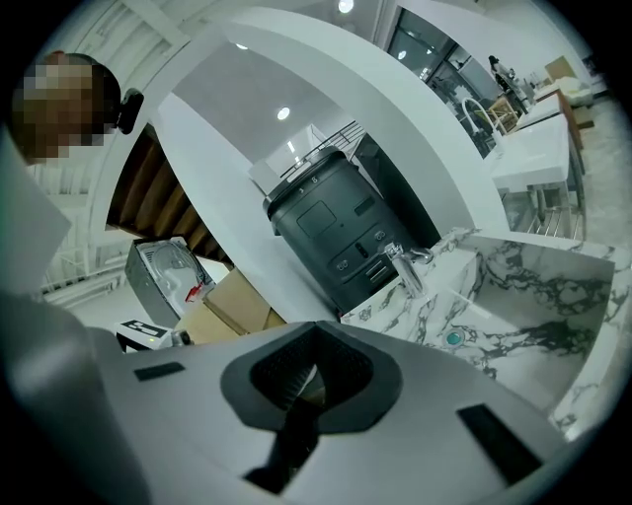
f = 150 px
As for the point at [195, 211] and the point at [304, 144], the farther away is the point at [304, 144].
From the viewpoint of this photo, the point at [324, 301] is 110 cm away.
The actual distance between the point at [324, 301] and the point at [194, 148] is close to 157 cm.
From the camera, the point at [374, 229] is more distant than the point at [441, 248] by 33 cm.
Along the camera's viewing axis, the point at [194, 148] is 82 cm out.
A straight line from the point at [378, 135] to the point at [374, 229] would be 42 cm long.
